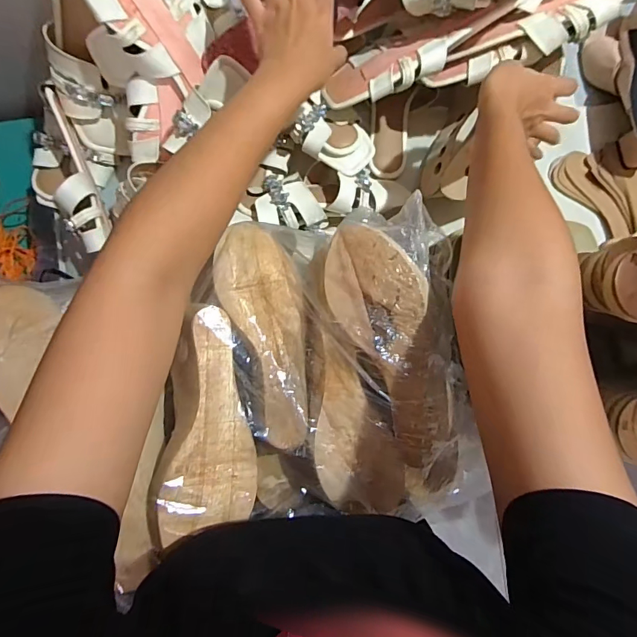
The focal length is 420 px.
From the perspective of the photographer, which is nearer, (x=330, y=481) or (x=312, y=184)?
(x=330, y=481)

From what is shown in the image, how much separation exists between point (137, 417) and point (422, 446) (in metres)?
0.21

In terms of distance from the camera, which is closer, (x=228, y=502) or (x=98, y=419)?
(x=98, y=419)

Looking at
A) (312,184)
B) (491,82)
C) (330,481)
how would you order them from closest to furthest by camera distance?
(330,481), (491,82), (312,184)

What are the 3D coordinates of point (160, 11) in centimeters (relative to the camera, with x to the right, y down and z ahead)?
(-15.9, -30.9, 42.1)

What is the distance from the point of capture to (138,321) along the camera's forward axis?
25.7 centimetres

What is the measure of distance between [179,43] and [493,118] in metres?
0.33

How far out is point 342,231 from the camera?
343 millimetres

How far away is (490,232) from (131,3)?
40.8 centimetres

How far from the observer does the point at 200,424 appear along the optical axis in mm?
330

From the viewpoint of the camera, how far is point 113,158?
0.57m

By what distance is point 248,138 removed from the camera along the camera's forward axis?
1.056 feet

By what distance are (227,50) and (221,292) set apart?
279mm

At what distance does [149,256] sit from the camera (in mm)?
264

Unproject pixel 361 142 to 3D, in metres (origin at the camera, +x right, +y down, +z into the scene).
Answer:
(0.057, -0.233, 0.551)

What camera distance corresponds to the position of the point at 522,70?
42.0 centimetres

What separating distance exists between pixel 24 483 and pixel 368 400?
25.4cm

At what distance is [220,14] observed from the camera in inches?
18.44

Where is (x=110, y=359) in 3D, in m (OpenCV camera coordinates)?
(-0.120, 0.023, 0.241)

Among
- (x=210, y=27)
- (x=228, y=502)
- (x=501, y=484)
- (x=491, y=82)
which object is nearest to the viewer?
(x=501, y=484)

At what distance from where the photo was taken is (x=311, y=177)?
575mm

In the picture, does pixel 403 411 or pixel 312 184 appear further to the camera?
pixel 312 184

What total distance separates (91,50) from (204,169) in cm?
34.0
